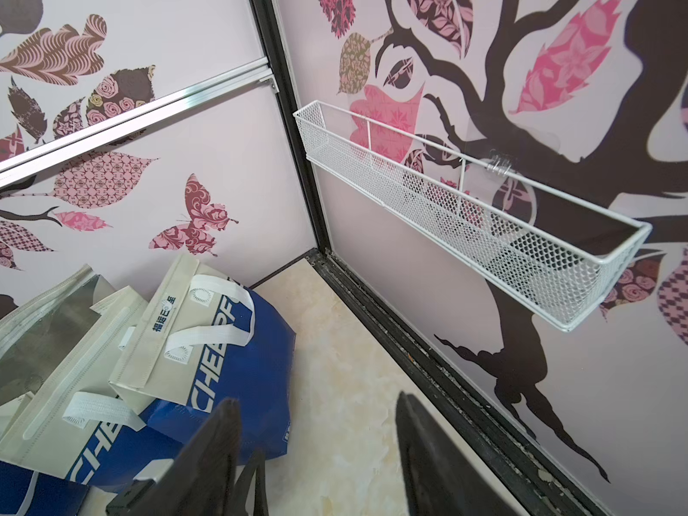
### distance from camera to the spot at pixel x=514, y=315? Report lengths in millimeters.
~371 mm.

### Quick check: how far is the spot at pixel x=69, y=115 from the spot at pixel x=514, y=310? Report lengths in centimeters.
~68.6 cm.

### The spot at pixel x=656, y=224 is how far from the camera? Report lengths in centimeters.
~21.5 cm.

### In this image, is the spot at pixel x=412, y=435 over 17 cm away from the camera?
No.

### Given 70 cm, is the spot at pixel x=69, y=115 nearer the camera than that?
Yes.

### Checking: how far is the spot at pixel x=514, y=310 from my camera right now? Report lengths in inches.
~14.5 in.

